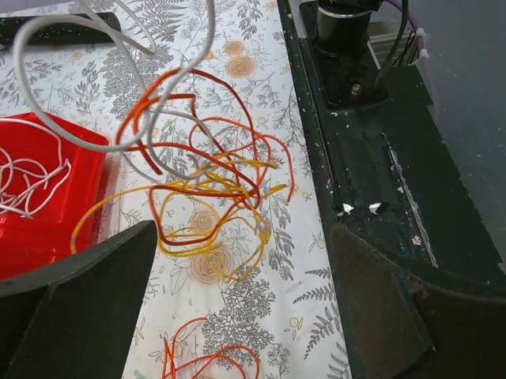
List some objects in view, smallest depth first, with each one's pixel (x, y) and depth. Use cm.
- red plastic bin: [26, 244], 25.0 cm
- orange cable: [244, 192], 31.7 cm
- yellow cable: [216, 184], 32.9 cm
- white cable: [19, 204], 33.1 cm

